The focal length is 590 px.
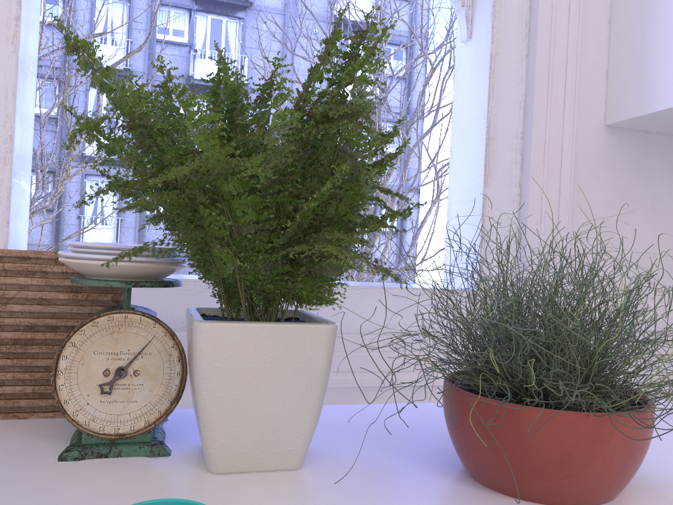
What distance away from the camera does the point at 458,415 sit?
0.67m

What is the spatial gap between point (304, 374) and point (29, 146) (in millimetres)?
944

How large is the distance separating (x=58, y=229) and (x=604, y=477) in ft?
13.9

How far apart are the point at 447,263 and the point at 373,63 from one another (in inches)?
39.9

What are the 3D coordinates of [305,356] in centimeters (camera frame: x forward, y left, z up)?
(66, 3, -12)

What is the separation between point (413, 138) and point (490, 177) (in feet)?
11.9

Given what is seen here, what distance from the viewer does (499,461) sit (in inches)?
24.8

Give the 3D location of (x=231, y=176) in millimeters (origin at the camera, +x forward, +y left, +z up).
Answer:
(616, 110, 79)

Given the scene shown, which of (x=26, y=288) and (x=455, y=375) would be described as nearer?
(x=455, y=375)

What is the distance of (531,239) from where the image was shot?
4.72 ft

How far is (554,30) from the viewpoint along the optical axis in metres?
1.45

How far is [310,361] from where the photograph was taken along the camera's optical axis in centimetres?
67

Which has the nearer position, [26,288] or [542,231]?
[26,288]

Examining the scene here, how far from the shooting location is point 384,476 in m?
0.68

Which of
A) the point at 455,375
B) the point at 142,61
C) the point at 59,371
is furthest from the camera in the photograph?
the point at 142,61

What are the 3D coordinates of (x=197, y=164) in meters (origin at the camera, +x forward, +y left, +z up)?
(0.54, 0.13, 0.08)

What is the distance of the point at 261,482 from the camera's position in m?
0.65

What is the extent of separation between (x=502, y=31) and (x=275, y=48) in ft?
11.3

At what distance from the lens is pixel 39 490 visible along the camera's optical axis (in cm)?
60

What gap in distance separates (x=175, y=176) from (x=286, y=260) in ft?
0.64

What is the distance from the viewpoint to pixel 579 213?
1.48 meters

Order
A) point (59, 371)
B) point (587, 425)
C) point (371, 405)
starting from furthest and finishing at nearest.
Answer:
1. point (371, 405)
2. point (59, 371)
3. point (587, 425)
